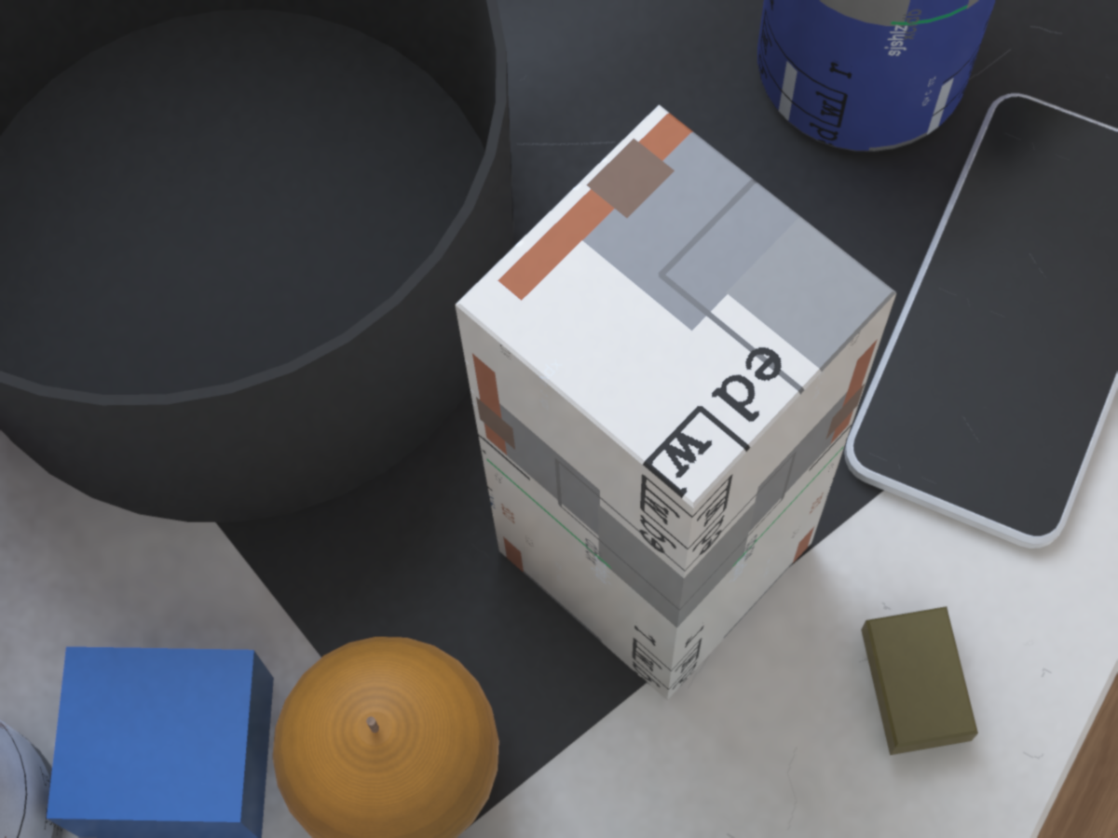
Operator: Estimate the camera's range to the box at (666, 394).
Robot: about 0.435 m
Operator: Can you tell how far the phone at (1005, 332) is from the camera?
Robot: about 0.643 m
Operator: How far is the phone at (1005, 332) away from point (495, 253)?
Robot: about 0.173 m
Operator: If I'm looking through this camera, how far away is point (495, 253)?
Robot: about 0.601 m
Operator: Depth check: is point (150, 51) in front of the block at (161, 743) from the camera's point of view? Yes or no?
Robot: no
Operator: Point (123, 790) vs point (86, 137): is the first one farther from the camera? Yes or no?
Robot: no
